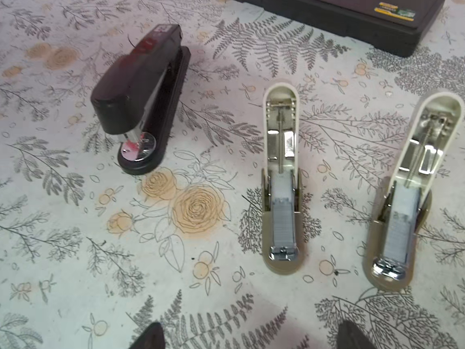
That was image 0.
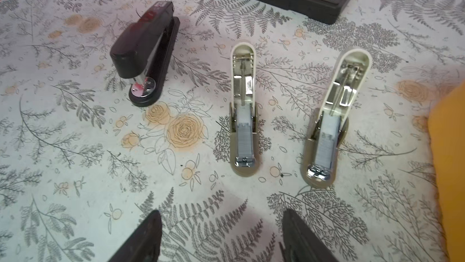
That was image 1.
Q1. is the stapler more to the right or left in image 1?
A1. left

